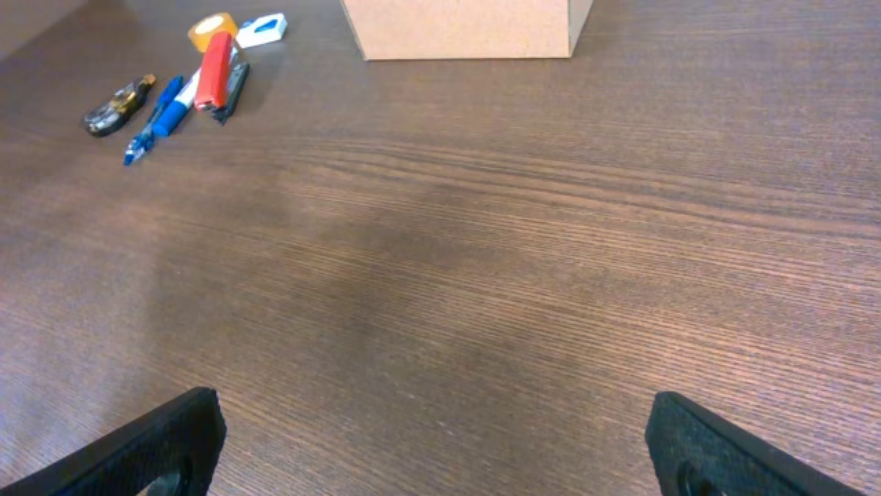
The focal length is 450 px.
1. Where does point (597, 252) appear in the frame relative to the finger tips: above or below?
above
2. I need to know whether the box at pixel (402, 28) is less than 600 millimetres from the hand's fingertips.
yep
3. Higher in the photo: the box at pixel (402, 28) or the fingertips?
the box at pixel (402, 28)
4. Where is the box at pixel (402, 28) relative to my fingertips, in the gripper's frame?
31 millimetres left, then 83 millimetres up, then 350 millimetres forward
